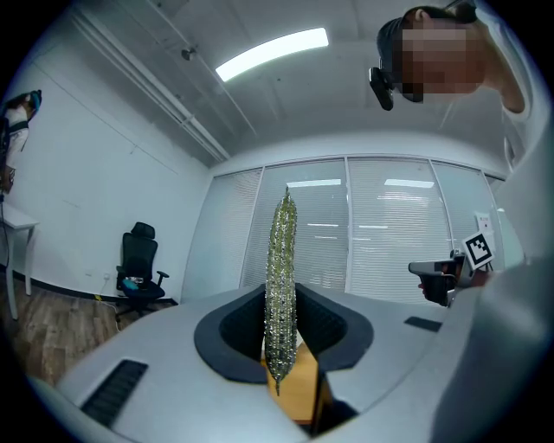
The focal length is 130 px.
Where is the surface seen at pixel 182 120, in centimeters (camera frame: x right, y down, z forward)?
(-145.6, -148.9, 142.2)

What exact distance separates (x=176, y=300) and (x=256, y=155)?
2767mm

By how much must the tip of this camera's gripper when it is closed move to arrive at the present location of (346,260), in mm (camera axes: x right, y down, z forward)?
(612, 322, 971)

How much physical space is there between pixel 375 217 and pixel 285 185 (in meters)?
1.08

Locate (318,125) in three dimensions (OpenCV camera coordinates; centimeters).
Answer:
(64.8, -151.1, 178.0)

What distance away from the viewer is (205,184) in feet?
7.51

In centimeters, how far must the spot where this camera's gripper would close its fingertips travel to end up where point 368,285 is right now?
124.1

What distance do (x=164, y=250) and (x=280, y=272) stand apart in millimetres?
2351

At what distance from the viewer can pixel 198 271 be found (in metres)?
1.66

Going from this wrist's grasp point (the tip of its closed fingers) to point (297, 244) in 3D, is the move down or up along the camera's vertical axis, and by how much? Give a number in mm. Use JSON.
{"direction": "down", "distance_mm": 207}

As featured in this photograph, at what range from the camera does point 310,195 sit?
1.44 meters

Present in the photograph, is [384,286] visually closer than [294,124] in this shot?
Yes

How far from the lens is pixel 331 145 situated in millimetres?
1544

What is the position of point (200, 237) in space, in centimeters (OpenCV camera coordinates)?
(-123.4, 29.5, 187.1)

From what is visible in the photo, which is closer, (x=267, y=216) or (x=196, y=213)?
(x=267, y=216)

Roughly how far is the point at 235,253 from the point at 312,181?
4.217ft

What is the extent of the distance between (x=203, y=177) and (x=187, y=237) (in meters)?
1.18

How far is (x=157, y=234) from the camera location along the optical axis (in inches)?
60.33

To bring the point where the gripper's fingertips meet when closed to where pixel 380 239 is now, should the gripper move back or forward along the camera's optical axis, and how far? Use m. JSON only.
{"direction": "forward", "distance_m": 0.911}

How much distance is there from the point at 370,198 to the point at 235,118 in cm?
279.8

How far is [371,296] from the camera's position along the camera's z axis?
0.88m

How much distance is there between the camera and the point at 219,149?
2087 mm

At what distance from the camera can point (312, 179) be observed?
1.51 metres

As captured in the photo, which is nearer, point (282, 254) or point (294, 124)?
point (282, 254)

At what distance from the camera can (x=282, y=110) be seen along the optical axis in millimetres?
2081

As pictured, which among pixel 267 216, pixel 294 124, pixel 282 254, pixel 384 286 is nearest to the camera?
pixel 282 254

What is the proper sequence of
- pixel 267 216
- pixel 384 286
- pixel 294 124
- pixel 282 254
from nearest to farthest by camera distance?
pixel 282 254 < pixel 384 286 < pixel 267 216 < pixel 294 124
